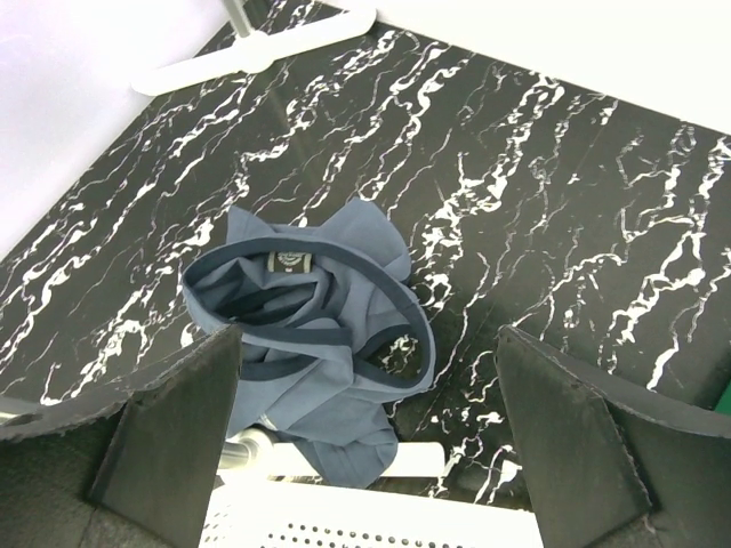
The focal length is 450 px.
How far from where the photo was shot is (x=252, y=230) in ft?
1.732

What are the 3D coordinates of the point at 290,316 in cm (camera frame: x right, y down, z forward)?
(-7.6, 3.6, 42.7)

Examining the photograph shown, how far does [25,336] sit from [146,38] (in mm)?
450

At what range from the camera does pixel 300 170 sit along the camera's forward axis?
581 millimetres

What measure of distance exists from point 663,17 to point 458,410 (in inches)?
17.49

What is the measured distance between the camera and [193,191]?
0.597 m

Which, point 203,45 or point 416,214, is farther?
point 203,45

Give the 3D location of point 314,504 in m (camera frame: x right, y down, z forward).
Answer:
(-0.043, 0.174, 0.344)

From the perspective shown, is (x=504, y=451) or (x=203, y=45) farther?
(x=203, y=45)

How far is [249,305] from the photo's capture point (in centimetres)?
44.0

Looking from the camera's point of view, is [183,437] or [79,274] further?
[79,274]

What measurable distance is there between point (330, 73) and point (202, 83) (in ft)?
0.663

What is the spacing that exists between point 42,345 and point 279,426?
35.1cm

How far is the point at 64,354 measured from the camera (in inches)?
20.98

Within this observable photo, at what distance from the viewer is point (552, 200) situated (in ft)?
1.660

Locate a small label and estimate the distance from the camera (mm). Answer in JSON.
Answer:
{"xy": [287, 262], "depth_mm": 423}

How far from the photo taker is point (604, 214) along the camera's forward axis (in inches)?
19.25

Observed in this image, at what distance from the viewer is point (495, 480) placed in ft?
1.334
